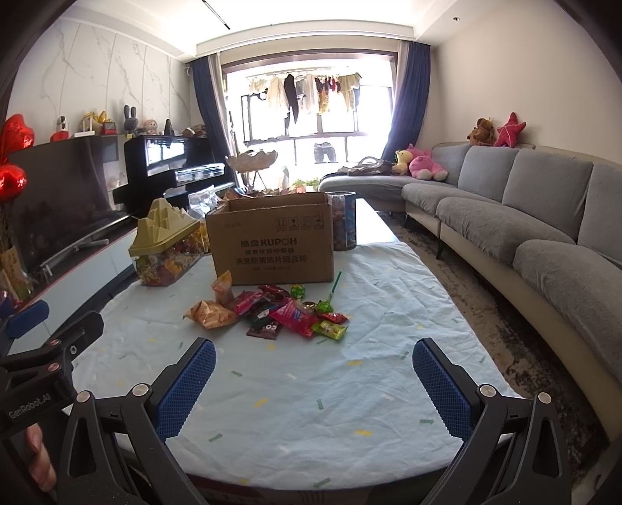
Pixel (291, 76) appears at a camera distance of 261.4 cm.
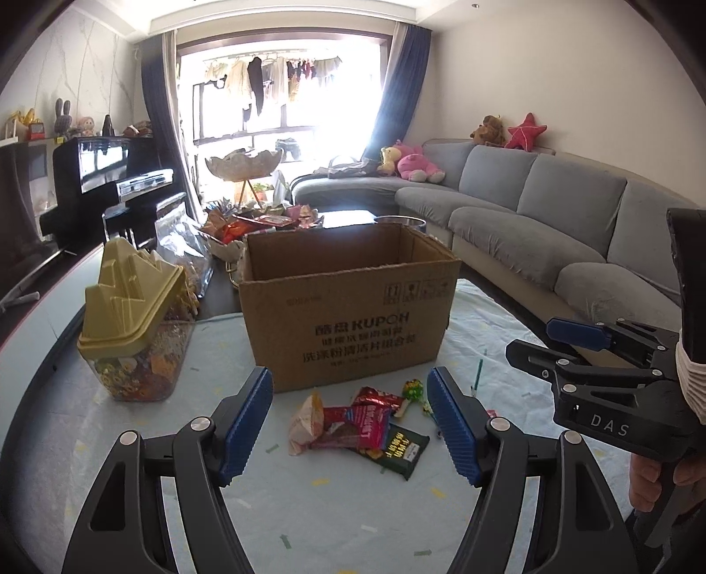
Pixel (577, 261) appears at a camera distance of 74.8 cm.
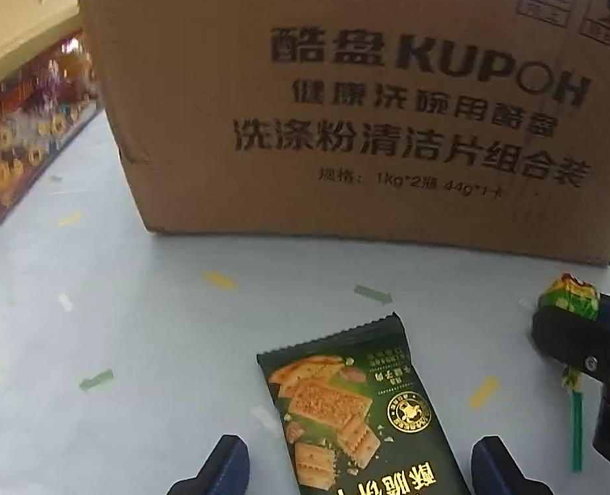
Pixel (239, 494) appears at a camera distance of 9.7 cm.
